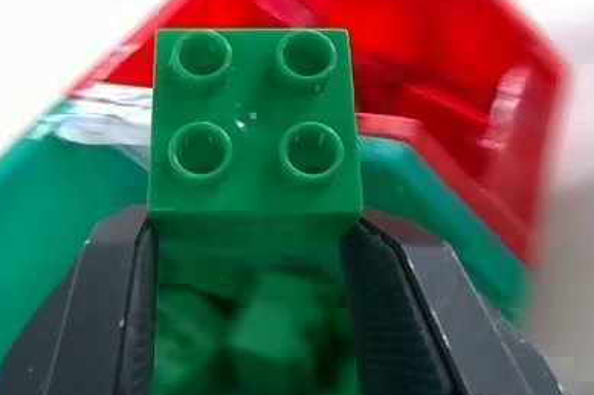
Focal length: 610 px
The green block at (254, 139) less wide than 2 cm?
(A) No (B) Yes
(A) No
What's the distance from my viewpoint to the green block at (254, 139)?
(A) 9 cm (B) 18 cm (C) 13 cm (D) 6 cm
(A) 9 cm
